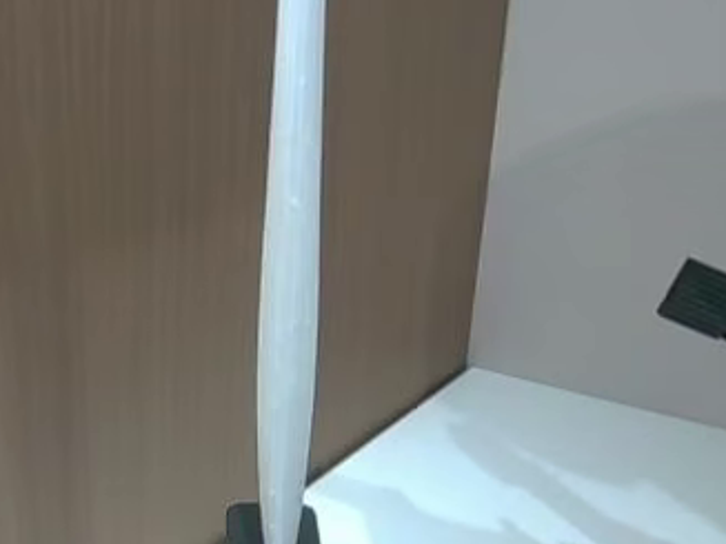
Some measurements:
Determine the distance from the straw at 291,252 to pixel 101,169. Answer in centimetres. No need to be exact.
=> about 24 cm
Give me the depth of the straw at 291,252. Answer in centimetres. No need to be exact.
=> about 15 cm
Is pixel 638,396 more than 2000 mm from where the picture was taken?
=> no
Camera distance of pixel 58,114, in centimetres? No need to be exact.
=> about 34 cm
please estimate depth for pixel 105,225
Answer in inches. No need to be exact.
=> about 15 in
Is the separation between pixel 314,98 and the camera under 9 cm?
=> no
